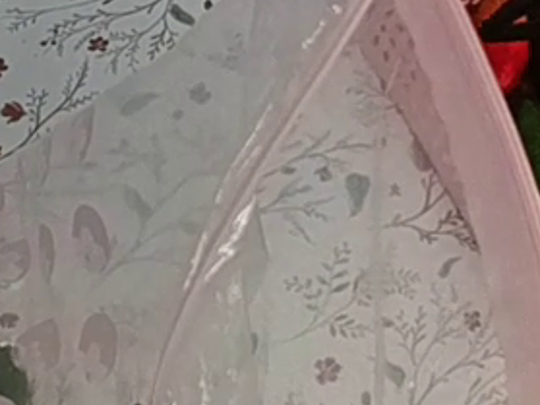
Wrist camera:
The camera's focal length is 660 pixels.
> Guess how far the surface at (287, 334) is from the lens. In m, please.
0.385 m
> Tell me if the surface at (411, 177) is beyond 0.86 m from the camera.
nope
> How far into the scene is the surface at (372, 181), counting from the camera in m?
0.446 m
